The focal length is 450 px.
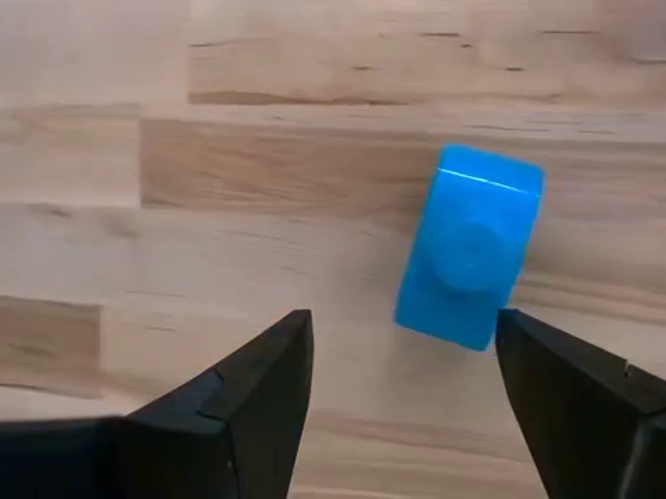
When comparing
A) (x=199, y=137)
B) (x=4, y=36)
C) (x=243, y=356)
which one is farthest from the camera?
(x=4, y=36)

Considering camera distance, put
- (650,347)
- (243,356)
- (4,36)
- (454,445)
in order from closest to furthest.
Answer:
(243,356), (650,347), (454,445), (4,36)

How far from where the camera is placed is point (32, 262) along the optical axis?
8.58 inches

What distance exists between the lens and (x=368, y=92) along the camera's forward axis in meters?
0.173

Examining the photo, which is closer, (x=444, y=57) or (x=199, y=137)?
(x=444, y=57)

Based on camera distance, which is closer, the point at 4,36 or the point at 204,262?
the point at 204,262

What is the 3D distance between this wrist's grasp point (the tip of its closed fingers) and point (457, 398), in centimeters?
7.9

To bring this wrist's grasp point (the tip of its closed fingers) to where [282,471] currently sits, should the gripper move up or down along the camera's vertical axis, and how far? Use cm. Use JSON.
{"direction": "down", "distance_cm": 2.2}

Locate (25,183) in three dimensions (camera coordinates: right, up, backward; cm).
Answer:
(-14.0, 3.0, -21.7)

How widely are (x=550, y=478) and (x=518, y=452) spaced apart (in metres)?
0.097

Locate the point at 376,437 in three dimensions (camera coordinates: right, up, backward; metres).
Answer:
(0.018, -0.075, -0.179)

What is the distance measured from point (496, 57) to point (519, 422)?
12.9cm

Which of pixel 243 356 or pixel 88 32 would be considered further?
pixel 88 32

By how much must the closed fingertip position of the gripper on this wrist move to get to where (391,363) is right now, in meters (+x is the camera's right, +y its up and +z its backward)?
(0.004, -0.026, -0.068)

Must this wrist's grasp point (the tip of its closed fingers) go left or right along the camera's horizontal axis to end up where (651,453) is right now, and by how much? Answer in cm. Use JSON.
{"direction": "right", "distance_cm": 2.2}

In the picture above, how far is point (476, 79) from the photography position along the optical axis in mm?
163

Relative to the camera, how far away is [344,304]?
0.180m

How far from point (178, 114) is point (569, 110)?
0.155m

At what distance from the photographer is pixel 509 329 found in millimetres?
95

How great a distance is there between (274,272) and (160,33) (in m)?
0.112

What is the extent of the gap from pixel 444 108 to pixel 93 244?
0.162 meters

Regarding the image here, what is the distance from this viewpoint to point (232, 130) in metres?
0.189

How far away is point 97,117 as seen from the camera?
205 millimetres

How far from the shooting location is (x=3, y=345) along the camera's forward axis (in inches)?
8.85

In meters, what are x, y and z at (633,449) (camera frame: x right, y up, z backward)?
(0.040, -0.027, -0.057)

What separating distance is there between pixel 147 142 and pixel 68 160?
1.60 inches

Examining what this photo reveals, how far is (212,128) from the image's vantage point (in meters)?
0.191
